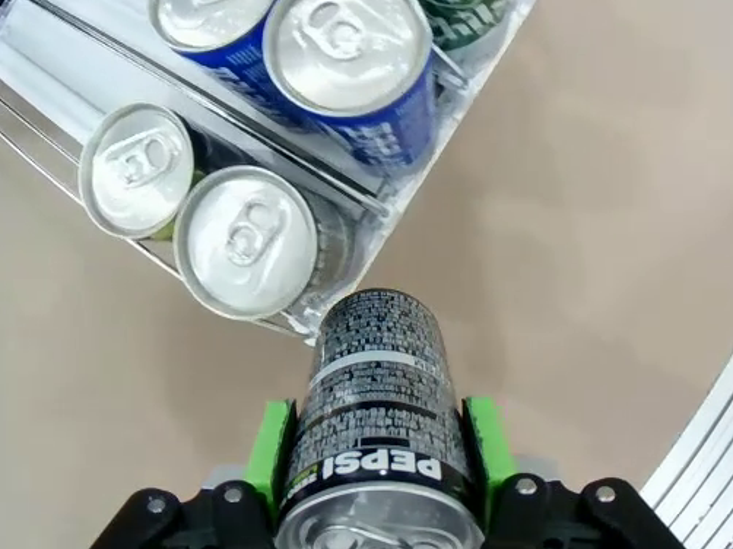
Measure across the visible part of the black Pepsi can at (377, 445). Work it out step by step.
Physical size ~ 4.2 cm
Edges: (294, 445), (465, 445)
Size in the image = 465 - 294 = 171 px
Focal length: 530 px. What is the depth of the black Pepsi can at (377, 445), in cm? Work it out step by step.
Depth = focal length * physical size / size in the image = 530 * 4.2 / 171 = 13.0 cm
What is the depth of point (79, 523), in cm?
32.9
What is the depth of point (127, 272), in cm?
31.6
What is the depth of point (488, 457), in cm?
11.7
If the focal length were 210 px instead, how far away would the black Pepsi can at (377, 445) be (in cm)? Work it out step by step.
Depth = focal length * physical size / size in the image = 210 * 4.2 / 171 = 5.2 cm
